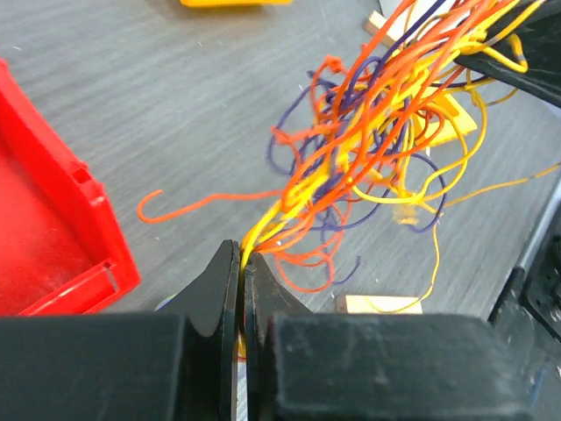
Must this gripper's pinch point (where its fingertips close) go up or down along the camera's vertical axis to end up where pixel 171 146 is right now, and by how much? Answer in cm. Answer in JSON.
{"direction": "up", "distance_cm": 7.0}

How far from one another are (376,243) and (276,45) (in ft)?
0.751

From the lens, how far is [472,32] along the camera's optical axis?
0.128 m

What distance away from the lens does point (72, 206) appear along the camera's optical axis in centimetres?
20.8

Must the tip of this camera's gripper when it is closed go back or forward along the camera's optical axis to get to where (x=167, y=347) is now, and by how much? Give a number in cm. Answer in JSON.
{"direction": "back", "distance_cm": 11.1}

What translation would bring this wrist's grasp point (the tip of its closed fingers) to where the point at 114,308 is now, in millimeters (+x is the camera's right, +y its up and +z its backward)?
(-93, -45, -89)

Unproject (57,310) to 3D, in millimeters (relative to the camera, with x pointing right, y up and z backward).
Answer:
(-117, -53, -188)

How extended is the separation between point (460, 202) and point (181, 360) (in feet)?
1.443

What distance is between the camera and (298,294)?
0.300 m

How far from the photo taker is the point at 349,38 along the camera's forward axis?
1.506ft

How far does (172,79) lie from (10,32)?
0.127 metres

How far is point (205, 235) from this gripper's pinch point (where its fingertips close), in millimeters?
143

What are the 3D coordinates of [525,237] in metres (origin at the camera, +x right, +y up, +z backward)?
(0.279, -0.031, -0.453)

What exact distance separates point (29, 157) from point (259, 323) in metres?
0.208

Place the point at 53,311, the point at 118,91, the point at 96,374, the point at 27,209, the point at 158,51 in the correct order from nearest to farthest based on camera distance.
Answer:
the point at 96,374, the point at 53,311, the point at 27,209, the point at 118,91, the point at 158,51

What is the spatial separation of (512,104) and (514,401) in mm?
635

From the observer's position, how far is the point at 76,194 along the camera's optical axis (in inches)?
7.39

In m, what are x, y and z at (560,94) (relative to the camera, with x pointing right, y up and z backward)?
(0.101, 0.042, -0.145)

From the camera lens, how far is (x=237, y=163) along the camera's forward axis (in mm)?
322

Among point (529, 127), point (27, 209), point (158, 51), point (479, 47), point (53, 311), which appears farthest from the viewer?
point (529, 127)

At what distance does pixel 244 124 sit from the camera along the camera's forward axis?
34.2 centimetres

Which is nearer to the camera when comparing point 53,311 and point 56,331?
point 56,331

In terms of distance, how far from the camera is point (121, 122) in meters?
0.289

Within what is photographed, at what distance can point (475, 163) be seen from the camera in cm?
46.8

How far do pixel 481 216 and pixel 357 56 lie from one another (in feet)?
0.752

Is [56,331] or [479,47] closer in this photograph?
[56,331]

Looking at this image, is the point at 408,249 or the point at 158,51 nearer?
the point at 158,51
